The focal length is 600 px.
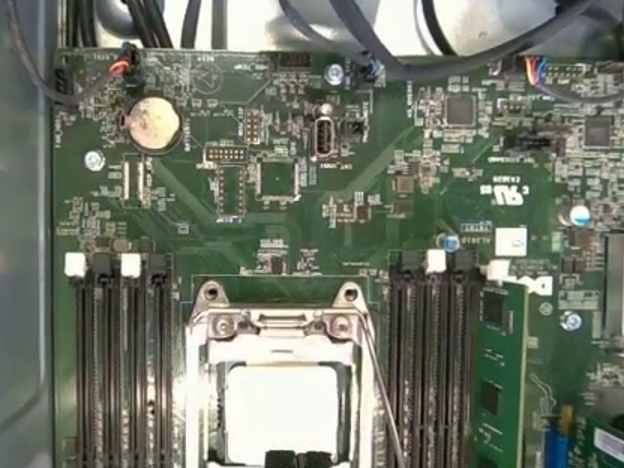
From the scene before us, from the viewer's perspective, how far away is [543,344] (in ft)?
0.831

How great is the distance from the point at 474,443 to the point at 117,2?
23.1 centimetres

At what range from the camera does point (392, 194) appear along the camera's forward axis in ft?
0.801

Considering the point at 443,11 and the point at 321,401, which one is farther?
the point at 443,11

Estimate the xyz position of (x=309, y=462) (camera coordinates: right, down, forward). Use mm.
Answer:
(-1, 57, 148)

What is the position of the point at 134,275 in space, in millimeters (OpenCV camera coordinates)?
(-65, 15, 215)

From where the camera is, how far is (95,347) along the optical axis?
229mm

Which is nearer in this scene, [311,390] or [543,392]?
[311,390]

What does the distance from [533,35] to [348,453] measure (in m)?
0.179

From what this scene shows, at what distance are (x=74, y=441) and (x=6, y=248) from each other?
8.8 centimetres

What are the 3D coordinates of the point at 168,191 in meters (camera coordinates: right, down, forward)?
(-0.057, -0.017, 0.233)

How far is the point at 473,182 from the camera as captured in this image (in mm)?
248

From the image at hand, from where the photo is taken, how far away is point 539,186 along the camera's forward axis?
252 millimetres

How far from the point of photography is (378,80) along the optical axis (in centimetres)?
24.3

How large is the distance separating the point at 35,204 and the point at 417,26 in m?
0.172

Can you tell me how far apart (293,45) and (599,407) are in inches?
7.31

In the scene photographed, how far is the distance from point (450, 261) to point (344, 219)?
0.044 meters

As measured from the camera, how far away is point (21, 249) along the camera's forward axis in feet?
0.663

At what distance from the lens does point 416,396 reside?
0.798 ft

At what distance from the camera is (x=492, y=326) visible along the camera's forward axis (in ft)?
0.760
